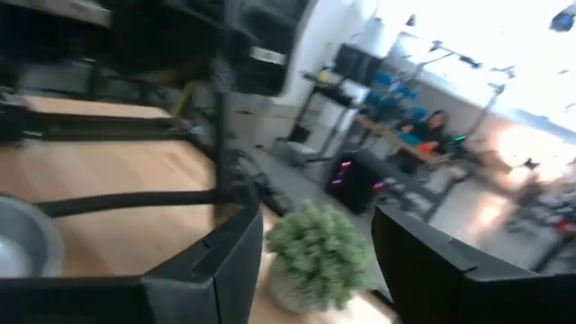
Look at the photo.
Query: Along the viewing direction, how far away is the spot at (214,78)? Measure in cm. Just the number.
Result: 20.1
